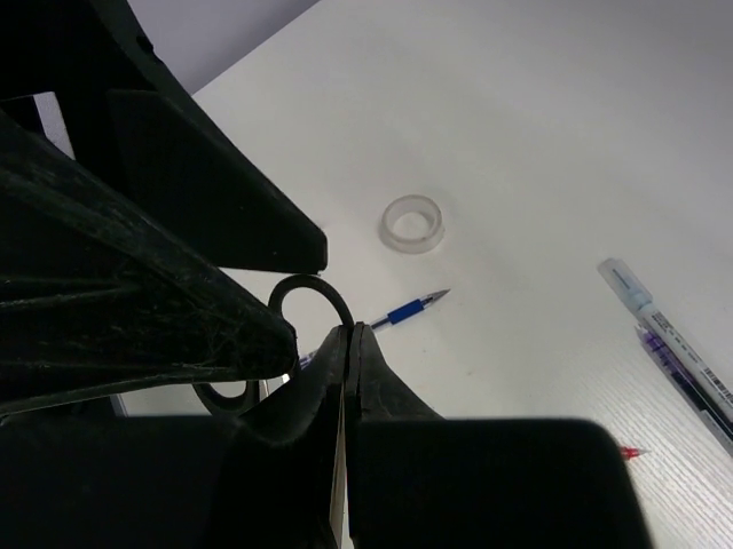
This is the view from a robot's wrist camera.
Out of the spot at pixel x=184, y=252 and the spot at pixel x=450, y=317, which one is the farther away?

the spot at pixel x=450, y=317

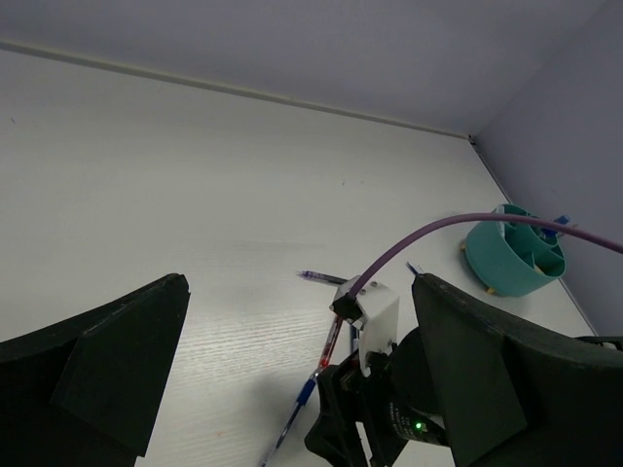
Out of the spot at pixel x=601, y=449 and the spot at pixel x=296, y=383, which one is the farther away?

the spot at pixel x=296, y=383

